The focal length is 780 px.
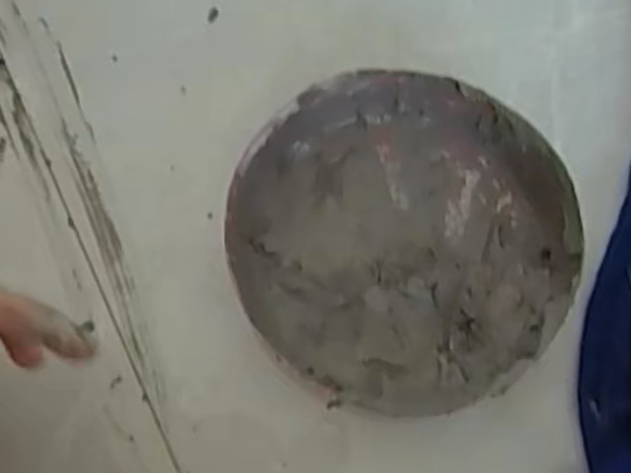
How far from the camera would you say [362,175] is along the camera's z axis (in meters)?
0.425

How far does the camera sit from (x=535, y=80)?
0.451 meters

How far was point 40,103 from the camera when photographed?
442mm

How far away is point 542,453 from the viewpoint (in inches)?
15.38

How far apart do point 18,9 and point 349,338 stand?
10.63 inches

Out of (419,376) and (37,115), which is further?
(37,115)

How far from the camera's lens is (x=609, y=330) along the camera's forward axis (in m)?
0.398

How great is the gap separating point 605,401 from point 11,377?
29.8cm

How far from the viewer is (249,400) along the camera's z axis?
0.399 metres

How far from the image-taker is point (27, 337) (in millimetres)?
297

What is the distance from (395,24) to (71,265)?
230 mm

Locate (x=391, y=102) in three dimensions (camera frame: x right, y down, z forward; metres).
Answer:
(0.041, -0.073, 0.425)

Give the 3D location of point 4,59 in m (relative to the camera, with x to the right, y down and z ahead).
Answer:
(-0.178, -0.101, 0.448)

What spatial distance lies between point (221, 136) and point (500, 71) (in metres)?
0.166

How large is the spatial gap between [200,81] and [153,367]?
0.532 ft

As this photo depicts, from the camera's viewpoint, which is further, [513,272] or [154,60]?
[154,60]

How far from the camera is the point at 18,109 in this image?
442 mm

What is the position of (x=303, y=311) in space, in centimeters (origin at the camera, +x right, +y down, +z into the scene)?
(-0.6, 3.9, 40.5)

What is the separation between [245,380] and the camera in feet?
1.320

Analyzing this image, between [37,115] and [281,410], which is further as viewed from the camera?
[37,115]

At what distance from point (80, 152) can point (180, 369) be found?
133 millimetres
